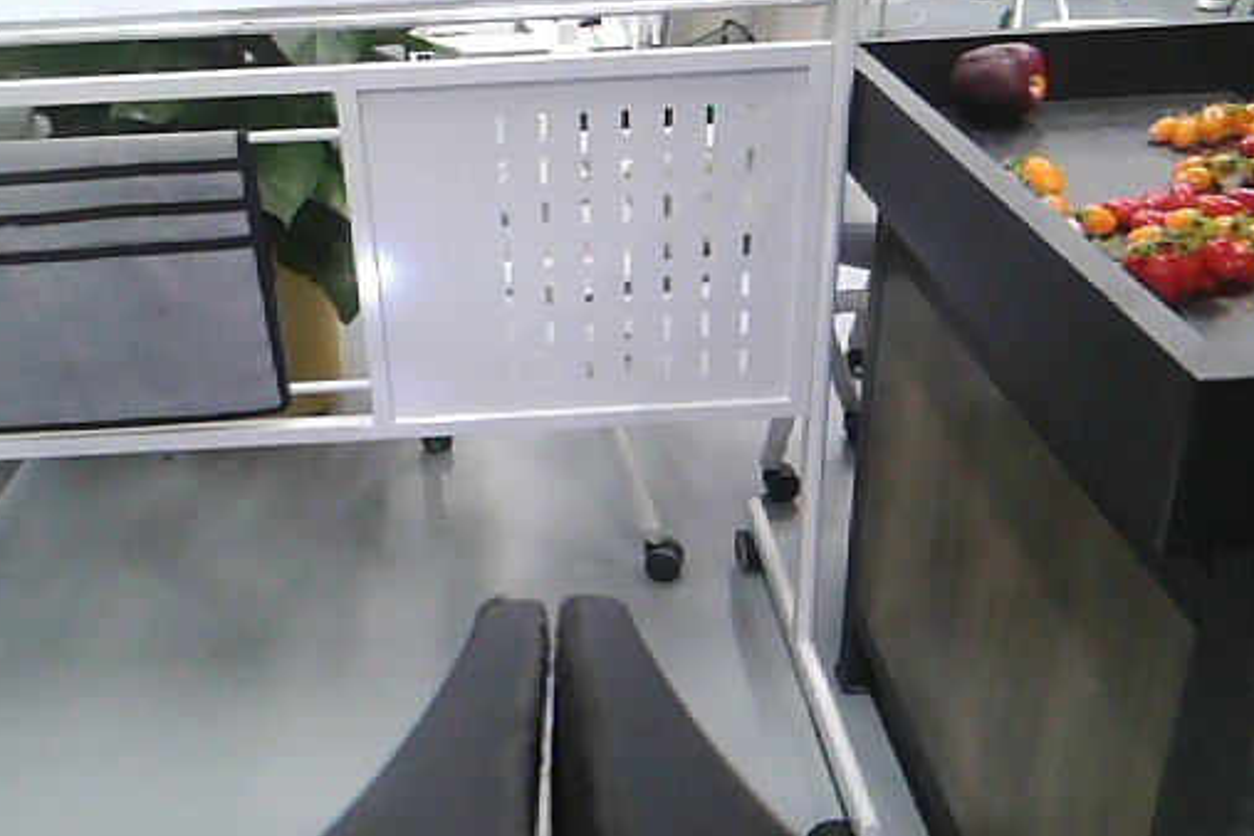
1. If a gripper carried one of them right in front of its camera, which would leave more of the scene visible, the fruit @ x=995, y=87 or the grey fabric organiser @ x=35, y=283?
the fruit
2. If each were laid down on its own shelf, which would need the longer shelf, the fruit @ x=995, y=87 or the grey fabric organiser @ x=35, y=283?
the grey fabric organiser
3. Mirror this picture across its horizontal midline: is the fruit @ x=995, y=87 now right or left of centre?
right
